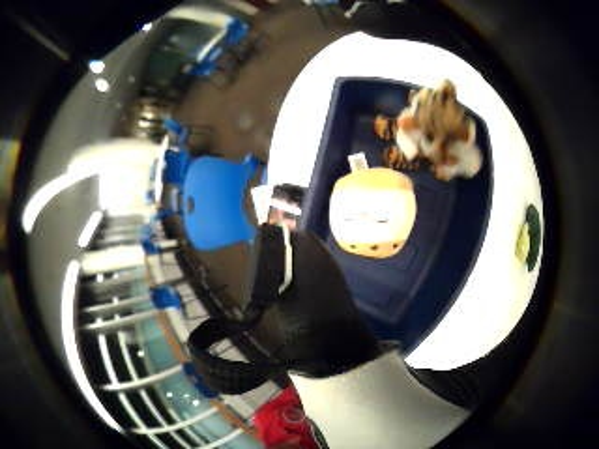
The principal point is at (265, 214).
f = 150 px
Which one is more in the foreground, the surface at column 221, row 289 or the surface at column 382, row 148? The surface at column 382, row 148
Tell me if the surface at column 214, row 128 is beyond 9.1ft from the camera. No
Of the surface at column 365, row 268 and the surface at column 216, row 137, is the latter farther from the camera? Yes
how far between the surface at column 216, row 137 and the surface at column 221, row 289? 8ft
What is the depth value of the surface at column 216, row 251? 7ft
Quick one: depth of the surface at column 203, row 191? 2ft
